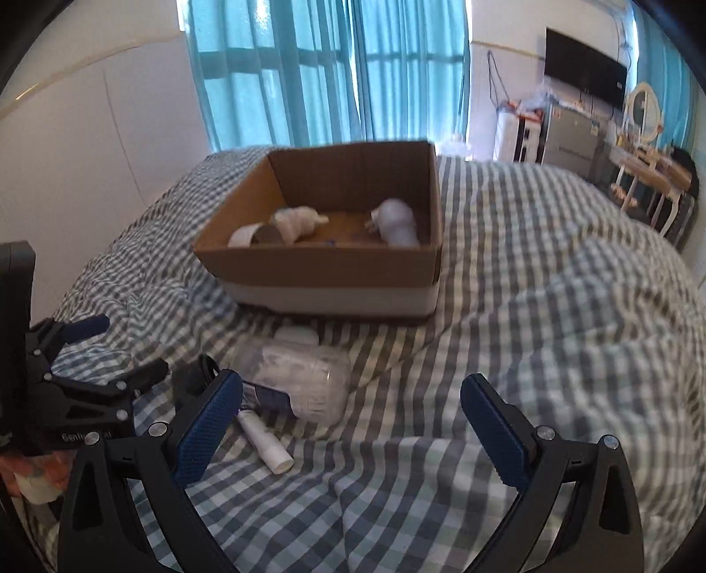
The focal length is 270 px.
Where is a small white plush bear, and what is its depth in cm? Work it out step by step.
Pixel: (298, 221)
Endpoints: (290, 208), (309, 234)
Span in the image = sqrt((309 - 290)^2 + (234 - 208)^2) = 32 px
Actual span ≈ 4.0 cm
Distance = focal length * actual span / span in the image = 270 * 4.0 / 32 = 33.8 cm
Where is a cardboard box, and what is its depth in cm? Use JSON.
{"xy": [342, 271], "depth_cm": 20.2}
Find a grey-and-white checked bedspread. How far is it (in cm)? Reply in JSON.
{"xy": [577, 311], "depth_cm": 16.0}
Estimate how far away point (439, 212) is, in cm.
19.1
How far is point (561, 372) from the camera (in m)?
0.132
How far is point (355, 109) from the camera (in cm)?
185.8
